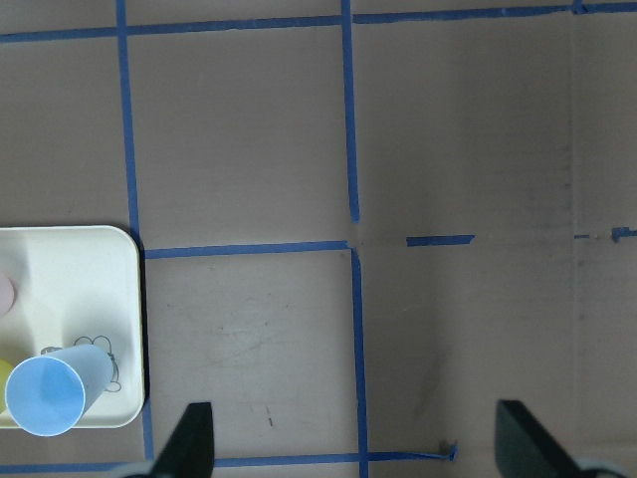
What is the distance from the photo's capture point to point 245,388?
1.686ft

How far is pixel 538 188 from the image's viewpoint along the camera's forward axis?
0.500m

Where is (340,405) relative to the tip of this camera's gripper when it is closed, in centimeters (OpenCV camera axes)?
(0.9, 12.8, 35.4)

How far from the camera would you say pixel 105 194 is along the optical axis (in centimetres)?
50.3

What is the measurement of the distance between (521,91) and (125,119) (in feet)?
1.402

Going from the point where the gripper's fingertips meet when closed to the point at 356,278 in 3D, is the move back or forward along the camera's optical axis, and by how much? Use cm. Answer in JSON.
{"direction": "forward", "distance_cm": 34.6}

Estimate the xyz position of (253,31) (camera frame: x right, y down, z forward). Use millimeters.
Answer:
(-74, -222, 492)

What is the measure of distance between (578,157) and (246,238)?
1.219ft

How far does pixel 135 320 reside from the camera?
1.659 ft

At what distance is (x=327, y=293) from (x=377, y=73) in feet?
0.800

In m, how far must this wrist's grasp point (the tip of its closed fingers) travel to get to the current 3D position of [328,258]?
0.347

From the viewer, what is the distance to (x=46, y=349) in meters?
0.510

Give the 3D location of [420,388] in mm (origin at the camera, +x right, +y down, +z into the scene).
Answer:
(109, 167, 512)

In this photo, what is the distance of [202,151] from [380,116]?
19.7 cm

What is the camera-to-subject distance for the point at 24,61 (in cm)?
49.6

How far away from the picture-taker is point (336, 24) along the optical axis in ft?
1.612

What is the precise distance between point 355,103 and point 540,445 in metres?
0.428

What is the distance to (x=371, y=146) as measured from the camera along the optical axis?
498 mm

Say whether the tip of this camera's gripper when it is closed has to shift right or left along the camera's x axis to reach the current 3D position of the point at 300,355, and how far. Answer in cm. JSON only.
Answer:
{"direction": "left", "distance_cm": 3.7}

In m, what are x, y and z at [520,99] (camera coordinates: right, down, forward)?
(0.212, -0.150, 0.494)

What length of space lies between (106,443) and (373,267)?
1.182ft

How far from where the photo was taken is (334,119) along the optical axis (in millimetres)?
497
